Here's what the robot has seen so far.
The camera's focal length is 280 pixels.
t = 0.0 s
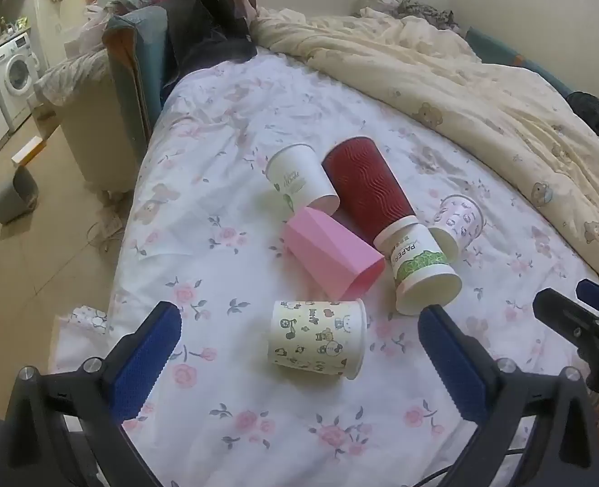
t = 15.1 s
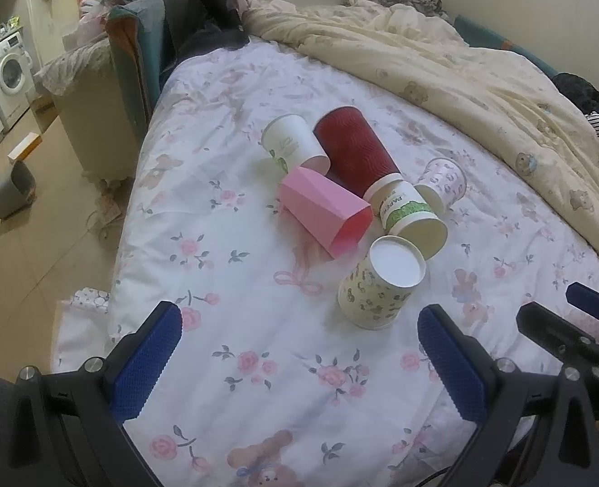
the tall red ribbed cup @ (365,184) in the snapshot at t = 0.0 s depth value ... 31 cm.
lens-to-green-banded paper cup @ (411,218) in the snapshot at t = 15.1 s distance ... 27 cm.
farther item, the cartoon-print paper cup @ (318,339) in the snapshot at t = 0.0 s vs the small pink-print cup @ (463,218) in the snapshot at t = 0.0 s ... The small pink-print cup.
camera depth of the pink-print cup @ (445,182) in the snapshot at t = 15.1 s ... 31 cm.
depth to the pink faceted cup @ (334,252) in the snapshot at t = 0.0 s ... 25 cm.
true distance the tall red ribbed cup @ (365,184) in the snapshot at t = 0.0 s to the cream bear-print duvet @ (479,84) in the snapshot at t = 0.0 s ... 75 cm.
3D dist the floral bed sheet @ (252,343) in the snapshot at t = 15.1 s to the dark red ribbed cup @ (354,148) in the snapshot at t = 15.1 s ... 25 cm.
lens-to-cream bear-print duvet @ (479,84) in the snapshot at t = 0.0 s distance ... 65 cm.
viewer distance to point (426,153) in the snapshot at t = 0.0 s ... 47 cm.
